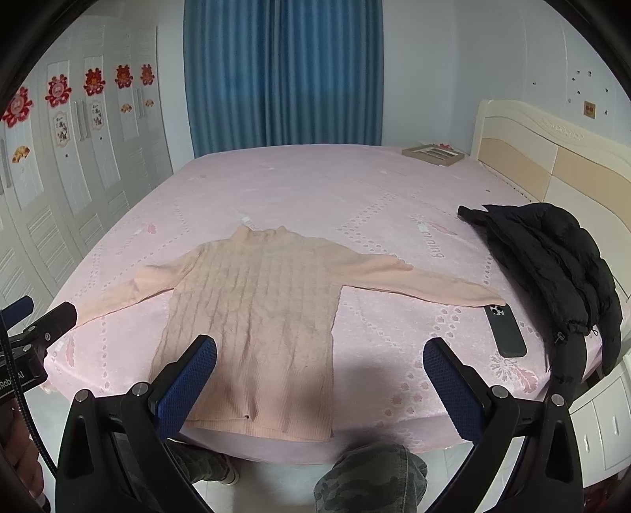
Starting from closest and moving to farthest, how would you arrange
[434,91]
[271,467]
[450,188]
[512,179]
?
1. [271,467]
2. [450,188]
3. [512,179]
4. [434,91]

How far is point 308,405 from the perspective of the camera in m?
0.313

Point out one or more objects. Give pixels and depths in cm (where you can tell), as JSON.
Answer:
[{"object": "dark phone", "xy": [506, 329], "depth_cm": 38.5}, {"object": "black padded jacket", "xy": [552, 268]}, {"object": "flat box", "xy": [434, 154], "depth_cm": 146.0}]

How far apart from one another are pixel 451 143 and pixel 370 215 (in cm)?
200.6

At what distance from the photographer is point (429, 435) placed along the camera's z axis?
296 millimetres

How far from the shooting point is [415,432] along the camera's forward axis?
0.966 ft

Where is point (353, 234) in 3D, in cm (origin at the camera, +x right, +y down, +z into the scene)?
(9.2, -9.5, 67.1)

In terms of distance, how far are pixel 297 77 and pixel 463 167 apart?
1.604 metres

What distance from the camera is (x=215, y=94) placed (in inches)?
68.16

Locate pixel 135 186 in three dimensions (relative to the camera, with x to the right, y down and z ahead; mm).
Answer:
(-1699, -759, 1666)

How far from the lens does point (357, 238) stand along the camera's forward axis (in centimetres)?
65.5

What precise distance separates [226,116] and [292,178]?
158.3cm

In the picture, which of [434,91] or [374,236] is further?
[434,91]

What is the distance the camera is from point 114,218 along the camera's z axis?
1.434 metres

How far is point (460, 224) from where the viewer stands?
0.731 metres

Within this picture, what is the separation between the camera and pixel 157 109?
171.8 centimetres

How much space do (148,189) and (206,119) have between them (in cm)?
89.6

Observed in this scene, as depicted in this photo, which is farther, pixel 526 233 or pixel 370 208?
pixel 370 208
